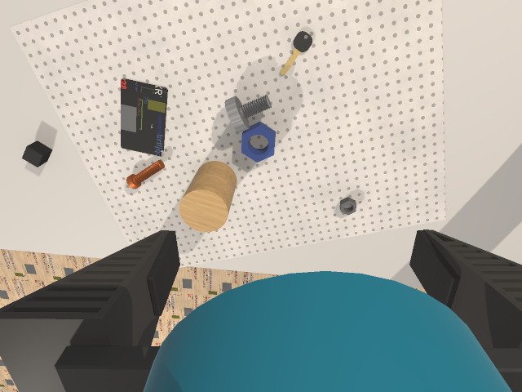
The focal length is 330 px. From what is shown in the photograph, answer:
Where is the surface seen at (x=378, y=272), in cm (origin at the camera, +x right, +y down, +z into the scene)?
(17.3, 11.2, 49.1)

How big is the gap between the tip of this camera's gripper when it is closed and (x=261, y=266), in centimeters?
38.0

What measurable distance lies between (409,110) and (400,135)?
0.029 metres

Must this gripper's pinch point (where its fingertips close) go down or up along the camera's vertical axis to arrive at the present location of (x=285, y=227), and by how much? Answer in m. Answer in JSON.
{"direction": "down", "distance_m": 0.025}

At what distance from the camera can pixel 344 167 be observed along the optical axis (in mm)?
416

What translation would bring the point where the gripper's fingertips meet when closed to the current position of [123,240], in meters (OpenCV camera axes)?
(-0.214, 0.046, 0.362)

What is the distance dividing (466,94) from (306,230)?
24.7 cm

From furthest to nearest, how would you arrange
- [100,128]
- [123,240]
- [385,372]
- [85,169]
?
[123,240], [85,169], [100,128], [385,372]

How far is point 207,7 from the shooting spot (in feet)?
1.120

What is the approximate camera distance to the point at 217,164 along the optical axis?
1.359 ft

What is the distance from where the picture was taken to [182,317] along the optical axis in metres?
1.523

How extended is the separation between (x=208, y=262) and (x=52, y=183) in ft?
0.790

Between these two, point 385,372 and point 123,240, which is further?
point 123,240

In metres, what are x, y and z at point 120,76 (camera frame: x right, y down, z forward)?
(-0.160, -0.136, 0.379)

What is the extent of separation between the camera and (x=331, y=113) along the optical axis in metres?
0.385

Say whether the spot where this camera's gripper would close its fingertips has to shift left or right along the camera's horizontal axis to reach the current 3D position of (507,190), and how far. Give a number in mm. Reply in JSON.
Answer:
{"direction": "right", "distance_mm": 296}

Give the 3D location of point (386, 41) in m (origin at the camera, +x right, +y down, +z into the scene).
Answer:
(0.131, -0.161, 0.347)

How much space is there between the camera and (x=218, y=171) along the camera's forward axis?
0.396m

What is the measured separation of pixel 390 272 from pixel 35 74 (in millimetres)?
527

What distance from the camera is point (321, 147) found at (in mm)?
405

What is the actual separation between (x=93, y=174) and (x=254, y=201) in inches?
8.50

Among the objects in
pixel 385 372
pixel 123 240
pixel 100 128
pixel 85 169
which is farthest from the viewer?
pixel 123 240

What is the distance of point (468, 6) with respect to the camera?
32.9 centimetres

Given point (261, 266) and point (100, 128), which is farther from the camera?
point (261, 266)

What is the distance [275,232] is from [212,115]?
18.1 cm

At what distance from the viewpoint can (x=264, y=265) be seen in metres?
0.497
